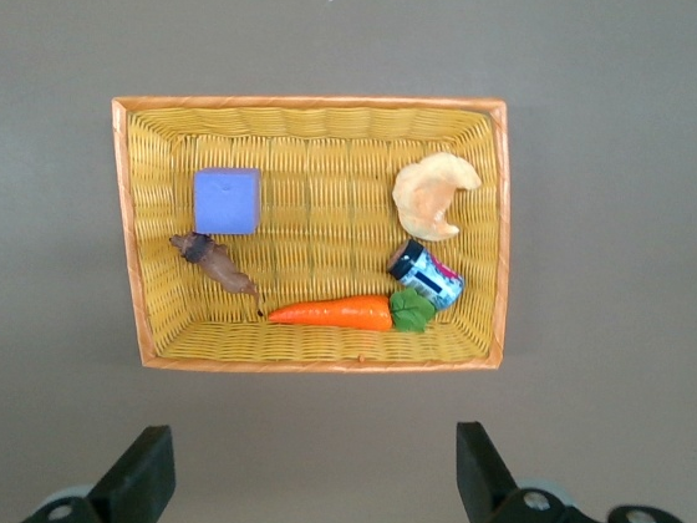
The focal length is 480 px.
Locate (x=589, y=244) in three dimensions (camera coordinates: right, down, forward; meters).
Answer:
(0.282, -0.020, 0.560)

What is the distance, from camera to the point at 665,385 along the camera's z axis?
590mm

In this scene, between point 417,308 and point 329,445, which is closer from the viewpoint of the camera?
point 417,308

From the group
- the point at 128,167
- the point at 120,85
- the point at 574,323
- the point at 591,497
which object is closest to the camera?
the point at 128,167

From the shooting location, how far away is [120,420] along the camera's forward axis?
58.6 centimetres

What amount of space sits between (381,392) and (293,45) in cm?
41.2

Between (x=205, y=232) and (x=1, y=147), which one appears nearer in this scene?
(x=205, y=232)

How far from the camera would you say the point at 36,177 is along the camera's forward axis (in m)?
0.54

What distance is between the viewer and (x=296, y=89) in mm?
528

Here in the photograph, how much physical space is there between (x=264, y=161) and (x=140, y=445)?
0.43 m

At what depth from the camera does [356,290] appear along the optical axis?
0.56 meters

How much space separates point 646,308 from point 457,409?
25.7cm

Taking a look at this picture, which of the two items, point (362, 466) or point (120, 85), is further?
point (362, 466)

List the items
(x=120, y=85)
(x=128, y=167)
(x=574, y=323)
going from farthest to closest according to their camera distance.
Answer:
(x=574, y=323) > (x=120, y=85) > (x=128, y=167)

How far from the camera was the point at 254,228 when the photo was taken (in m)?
0.49

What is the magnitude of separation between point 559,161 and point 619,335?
22.4 cm

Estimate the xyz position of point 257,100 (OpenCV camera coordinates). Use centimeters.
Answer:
(-8.8, -15.6, 46.2)

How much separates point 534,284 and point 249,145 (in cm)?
36.5

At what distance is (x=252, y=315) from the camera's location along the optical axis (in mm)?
563

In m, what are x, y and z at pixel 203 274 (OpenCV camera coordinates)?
(-0.166, 0.015, 0.552)

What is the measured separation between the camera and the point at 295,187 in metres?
0.54

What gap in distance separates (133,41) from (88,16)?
53 mm

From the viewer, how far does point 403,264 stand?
0.52m
